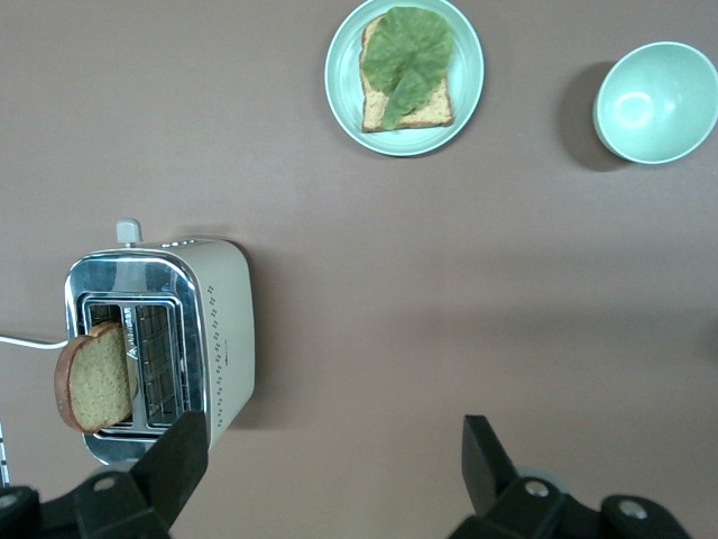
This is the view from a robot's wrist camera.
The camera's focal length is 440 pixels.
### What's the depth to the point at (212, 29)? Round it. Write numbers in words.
Fifty-eight centimetres

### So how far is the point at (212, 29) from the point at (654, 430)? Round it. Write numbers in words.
Eighty-two centimetres

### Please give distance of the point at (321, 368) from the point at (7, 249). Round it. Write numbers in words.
Fifty-one centimetres

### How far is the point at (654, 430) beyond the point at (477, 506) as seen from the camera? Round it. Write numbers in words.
Forty-eight centimetres

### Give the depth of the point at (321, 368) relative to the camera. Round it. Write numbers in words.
Sixty-four centimetres

